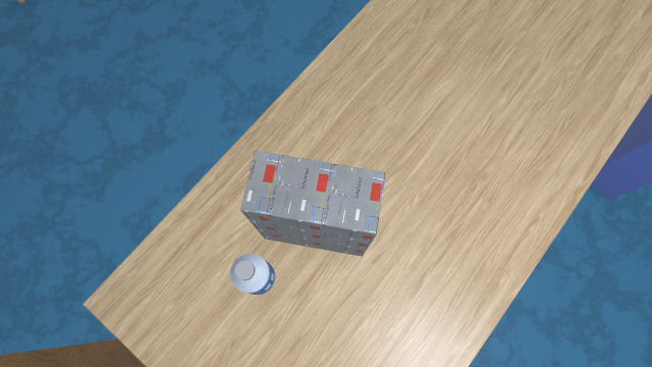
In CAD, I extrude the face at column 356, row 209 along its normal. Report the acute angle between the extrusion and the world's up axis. 0°
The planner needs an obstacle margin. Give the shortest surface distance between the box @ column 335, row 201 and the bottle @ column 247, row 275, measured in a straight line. 4.2 centimeters
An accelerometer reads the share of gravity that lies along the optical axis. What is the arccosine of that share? 17°
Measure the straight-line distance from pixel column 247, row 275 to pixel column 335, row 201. 19.5 centimeters
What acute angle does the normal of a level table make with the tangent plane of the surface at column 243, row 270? 90°
